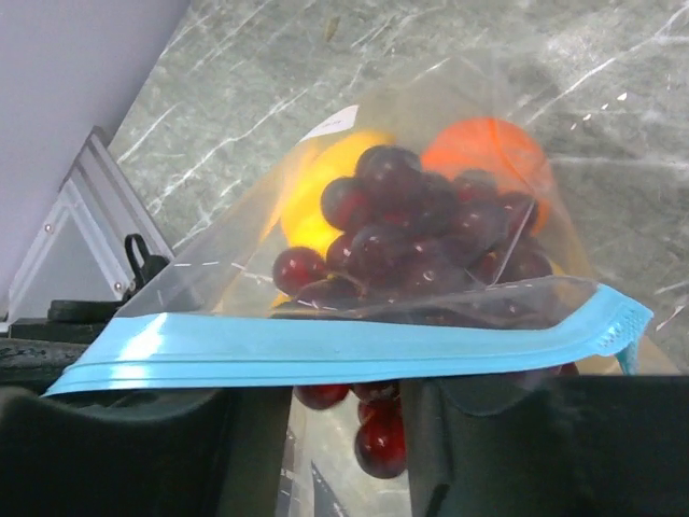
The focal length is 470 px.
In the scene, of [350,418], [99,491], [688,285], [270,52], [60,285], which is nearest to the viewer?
[99,491]

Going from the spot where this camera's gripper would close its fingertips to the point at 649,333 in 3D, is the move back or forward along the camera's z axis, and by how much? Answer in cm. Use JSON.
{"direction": "forward", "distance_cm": 9.3}

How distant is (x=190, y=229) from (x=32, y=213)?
0.263 m

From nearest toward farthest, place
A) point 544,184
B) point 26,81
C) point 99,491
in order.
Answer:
point 99,491 < point 544,184 < point 26,81

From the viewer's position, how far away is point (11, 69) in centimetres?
45.7

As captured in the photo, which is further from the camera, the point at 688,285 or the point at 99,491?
the point at 688,285

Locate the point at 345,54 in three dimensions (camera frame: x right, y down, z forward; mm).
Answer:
(1, -162, 370)

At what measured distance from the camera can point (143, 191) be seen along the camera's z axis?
0.497 meters

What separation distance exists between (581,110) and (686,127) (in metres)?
0.055

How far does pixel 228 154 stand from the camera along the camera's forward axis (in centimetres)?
43.2

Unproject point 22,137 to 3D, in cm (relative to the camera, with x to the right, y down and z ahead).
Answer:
(-34.3, -12.9, 51.0)

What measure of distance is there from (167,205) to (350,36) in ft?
0.797

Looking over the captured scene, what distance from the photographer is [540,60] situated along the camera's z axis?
0.942ft

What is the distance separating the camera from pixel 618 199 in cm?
25.7

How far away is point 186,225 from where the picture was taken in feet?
1.496

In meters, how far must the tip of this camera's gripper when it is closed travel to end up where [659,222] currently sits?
0.199

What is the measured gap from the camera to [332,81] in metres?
0.375

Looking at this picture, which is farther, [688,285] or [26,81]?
[26,81]

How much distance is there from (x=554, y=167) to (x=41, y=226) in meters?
0.597

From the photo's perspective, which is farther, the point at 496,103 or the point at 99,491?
the point at 496,103

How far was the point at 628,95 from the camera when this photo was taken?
25.8 cm

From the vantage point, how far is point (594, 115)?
0.267 metres

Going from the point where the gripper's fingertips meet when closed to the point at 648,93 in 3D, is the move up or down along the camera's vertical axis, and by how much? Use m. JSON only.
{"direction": "up", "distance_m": 0.111}

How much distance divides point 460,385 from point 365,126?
11.64 inches

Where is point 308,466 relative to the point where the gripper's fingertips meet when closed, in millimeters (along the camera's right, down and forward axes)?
(-29, 140, 206)

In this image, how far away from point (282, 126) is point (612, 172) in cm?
25.7

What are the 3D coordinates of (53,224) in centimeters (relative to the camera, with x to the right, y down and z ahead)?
(-35.3, -4.1, 58.1)
